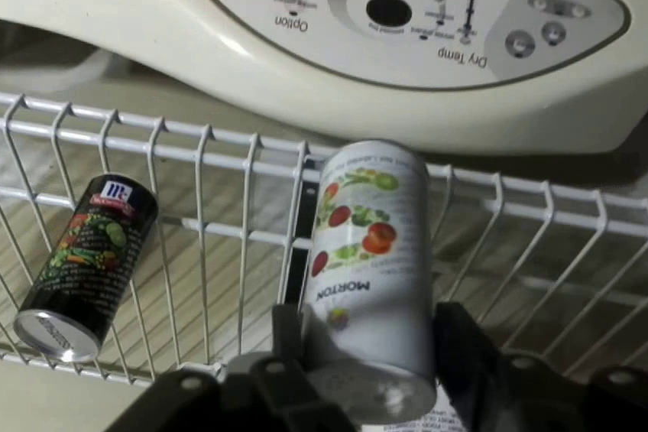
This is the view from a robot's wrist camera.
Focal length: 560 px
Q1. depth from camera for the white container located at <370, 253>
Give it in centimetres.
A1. 16.9 cm

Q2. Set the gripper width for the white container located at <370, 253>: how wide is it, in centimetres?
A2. 3.9 cm

